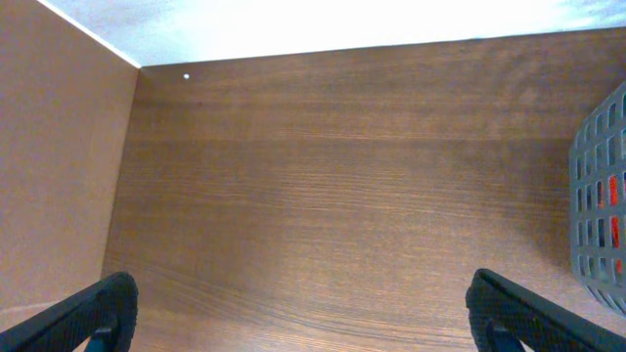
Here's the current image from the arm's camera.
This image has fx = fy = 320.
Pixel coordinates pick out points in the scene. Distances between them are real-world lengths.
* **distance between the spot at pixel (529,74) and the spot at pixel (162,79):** 60 cm
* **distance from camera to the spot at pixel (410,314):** 40 cm
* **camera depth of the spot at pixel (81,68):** 51 cm
